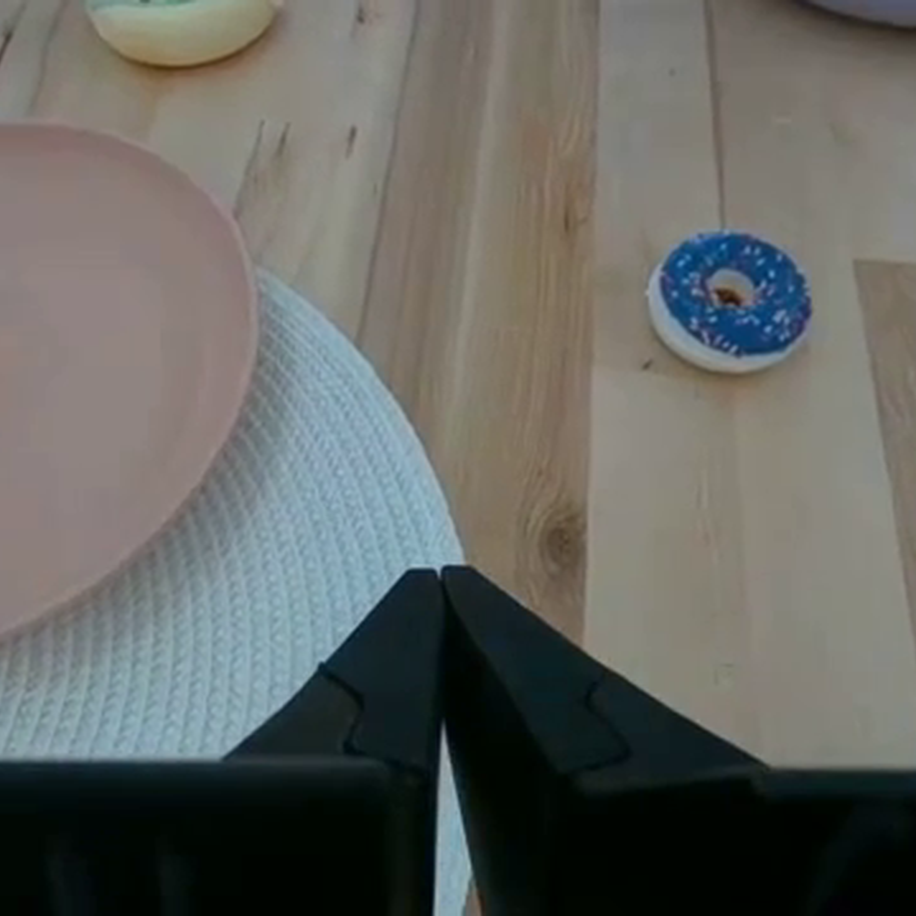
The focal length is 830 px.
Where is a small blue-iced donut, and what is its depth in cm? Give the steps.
Pixel: (728, 291)
Endpoints: (650, 302), (810, 302)
Apparent size = 810 - 650 = 160 px
Physical size ≈ 4.8 cm
Depth = focal length * physical size / apparent size = 830 * 4.8 / 160 = 24.9 cm
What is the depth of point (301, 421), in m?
0.255
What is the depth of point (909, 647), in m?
0.216
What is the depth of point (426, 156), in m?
0.311
